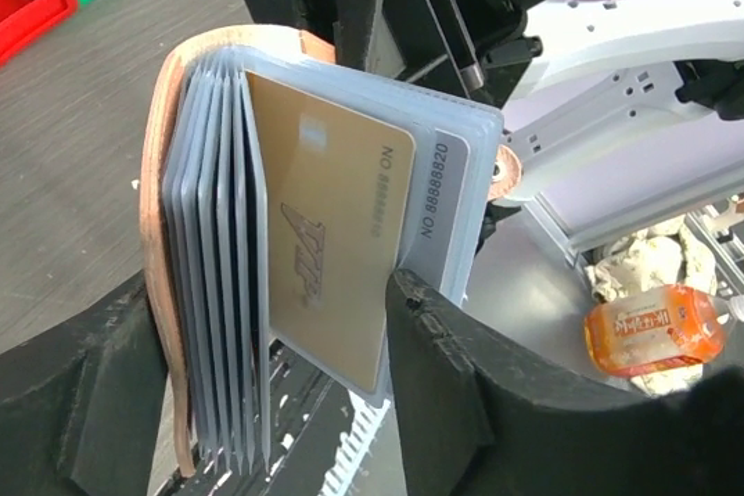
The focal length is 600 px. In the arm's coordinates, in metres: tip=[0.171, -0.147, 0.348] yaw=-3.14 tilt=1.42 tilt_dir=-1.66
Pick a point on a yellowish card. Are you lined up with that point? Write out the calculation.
Yellowish card: pixel (335, 155)
Going straight down, the gripper lands at: (272, 274)
Gap right in the image ≈ -0.005 m, ignoring height (the point only appears right of the landing spot because of the viewpoint)
Gap up in the image ≈ 0.015 m
Image right, in the arm's axes = (cos(yaw), sin(yaw)) = (cos(-3.14), sin(-3.14)) = (-1.000, -0.002)
Image up, in the arm's axes = (-sin(yaw), cos(yaw)) = (0.002, -1.000)
Move = gap right × image right + gap up × image up = -0.005 × (-1.000, -0.002) + 0.015 × (0.002, -1.000) = (0.005, -0.015) m
New position = tip + move = (0.171, -0.147) + (0.005, -0.015) = (0.176, -0.162) m
Distance to move = √(0.005² + (-0.015)²) = 0.016 m
Lined up (within 0.02 m)? 0.016 < 0.02, so yes
